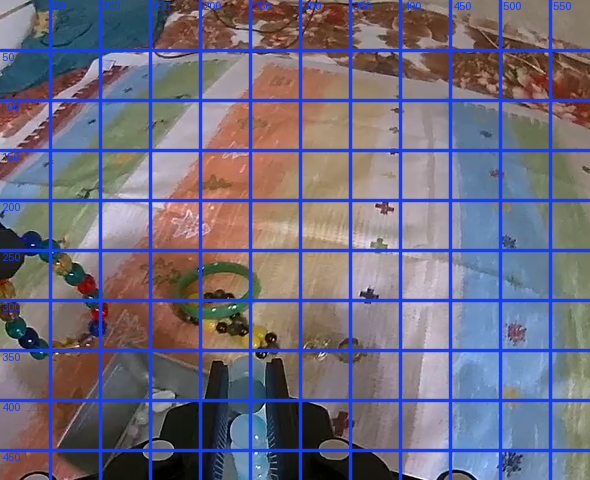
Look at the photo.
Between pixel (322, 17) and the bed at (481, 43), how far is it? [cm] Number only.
36.3
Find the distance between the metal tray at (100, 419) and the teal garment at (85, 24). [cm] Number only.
90.2
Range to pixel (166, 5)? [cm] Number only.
90.4
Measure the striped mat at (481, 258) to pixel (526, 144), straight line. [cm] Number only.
29.7
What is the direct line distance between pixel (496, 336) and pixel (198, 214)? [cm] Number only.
31.6
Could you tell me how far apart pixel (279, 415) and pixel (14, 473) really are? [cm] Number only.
26.7
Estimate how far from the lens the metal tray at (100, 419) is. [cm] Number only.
21.4
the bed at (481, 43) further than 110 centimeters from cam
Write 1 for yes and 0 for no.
0
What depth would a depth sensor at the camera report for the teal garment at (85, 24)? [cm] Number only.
74.7
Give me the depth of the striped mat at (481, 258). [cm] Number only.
36.9
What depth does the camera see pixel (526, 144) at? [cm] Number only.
53.7
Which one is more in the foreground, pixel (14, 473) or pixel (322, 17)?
pixel (14, 473)
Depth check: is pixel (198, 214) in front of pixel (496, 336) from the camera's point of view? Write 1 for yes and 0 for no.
0
